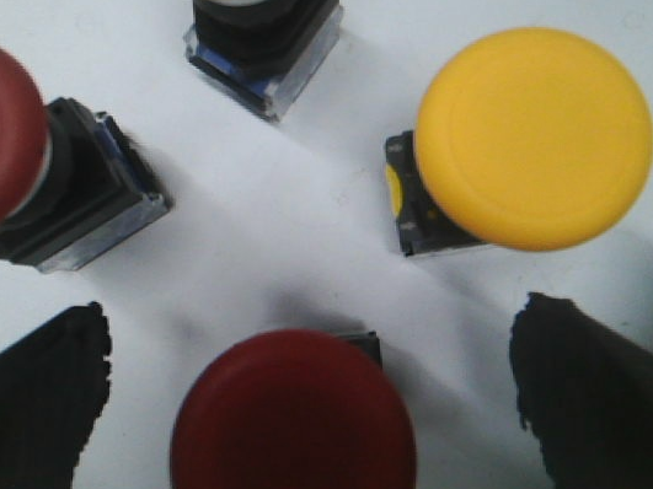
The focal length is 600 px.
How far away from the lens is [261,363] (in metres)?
0.097

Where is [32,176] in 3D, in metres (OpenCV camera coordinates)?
(-0.051, -0.012, 0.104)

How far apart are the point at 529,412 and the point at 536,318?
16mm

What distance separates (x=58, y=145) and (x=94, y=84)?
0.069m

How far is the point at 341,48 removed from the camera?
7.06 inches

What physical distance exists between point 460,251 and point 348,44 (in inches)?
2.76

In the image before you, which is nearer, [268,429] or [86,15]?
[268,429]

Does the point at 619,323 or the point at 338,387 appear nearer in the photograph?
the point at 338,387

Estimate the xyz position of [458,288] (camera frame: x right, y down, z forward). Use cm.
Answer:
(3.7, 1.2, 17.2)

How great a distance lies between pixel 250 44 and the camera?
0.465 feet

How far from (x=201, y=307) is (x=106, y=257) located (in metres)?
0.032

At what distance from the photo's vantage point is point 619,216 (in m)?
0.100

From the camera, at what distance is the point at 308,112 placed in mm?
177

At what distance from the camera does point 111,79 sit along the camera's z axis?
18.0cm

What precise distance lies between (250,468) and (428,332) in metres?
0.087

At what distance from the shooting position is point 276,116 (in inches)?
6.84

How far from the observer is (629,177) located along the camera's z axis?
9.9 centimetres

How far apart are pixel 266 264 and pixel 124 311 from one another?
4.2 centimetres

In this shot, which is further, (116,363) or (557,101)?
(116,363)

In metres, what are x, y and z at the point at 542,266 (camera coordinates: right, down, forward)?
(0.061, 0.006, 0.172)

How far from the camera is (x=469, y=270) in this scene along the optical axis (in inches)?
6.80
